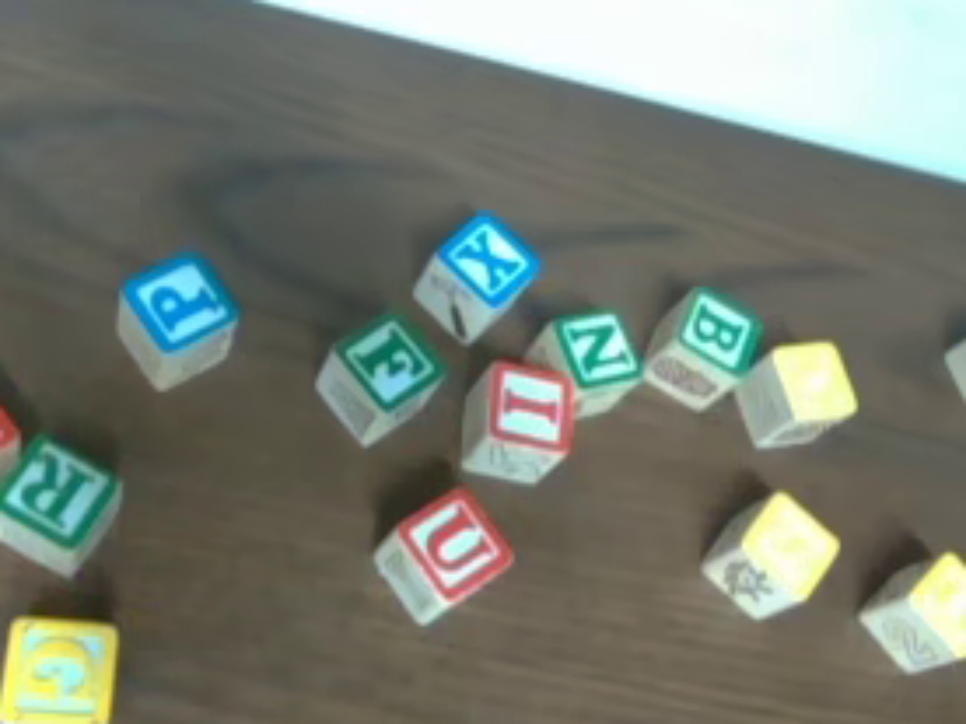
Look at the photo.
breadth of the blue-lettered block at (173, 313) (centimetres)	3.7
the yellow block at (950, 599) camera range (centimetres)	40.9
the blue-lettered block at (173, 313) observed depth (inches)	14.7
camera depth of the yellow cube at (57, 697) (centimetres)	31.9
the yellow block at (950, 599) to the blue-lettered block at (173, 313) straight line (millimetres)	294
